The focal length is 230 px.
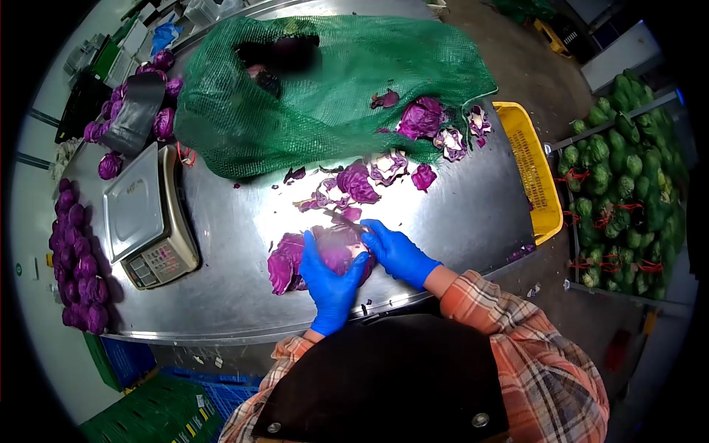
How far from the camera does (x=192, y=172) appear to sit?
0.465 m

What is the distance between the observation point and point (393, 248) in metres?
0.362

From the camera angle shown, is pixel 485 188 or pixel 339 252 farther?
pixel 485 188

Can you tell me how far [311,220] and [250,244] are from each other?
0.154 meters

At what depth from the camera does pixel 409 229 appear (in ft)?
1.578

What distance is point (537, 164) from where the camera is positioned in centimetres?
73.7

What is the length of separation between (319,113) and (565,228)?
1712 mm

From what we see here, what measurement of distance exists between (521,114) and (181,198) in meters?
1.262

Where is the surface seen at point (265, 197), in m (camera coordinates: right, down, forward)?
(-0.211, -0.056, 0.479)

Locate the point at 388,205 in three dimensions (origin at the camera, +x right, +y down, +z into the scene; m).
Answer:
(0.062, -0.036, 0.482)

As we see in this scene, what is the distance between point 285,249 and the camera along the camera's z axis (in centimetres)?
45.5

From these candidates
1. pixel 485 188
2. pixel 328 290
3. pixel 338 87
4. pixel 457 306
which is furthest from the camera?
pixel 485 188

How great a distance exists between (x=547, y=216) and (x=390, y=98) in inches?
33.20

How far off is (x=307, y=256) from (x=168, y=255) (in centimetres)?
37.3

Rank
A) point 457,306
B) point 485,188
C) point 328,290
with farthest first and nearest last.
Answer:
point 485,188, point 328,290, point 457,306

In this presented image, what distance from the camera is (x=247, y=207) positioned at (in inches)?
18.73

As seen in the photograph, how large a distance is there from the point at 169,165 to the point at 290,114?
33.9 centimetres

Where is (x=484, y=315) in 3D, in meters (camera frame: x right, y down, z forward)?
(0.182, 0.136, 0.273)

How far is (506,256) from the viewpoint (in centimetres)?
47.9

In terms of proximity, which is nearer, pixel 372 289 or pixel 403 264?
pixel 403 264

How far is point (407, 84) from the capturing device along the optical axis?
496 millimetres

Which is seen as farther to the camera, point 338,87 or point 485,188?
point 485,188

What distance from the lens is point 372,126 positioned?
46.3 centimetres
